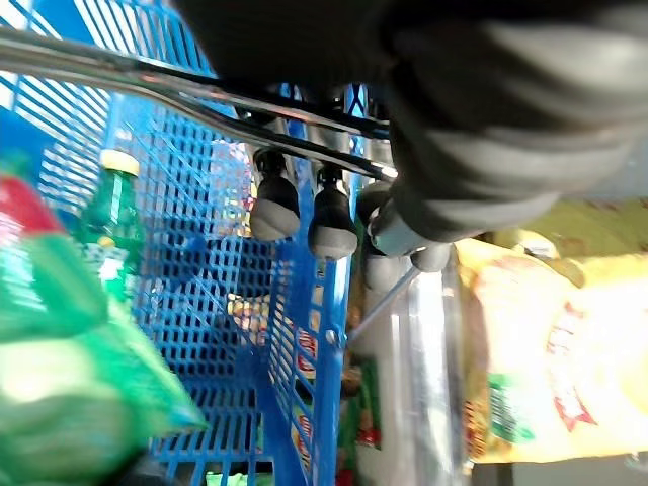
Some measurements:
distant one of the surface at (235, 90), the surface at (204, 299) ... The surface at (204, 299)
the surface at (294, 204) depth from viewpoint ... 12.4 centimetres
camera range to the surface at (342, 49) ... 6.3 centimetres
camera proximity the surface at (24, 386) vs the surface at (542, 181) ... The surface at (542, 181)
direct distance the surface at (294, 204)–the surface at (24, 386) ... 10.9 centimetres
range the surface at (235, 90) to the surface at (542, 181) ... 7.9 centimetres
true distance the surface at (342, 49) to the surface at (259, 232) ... 7.3 centimetres
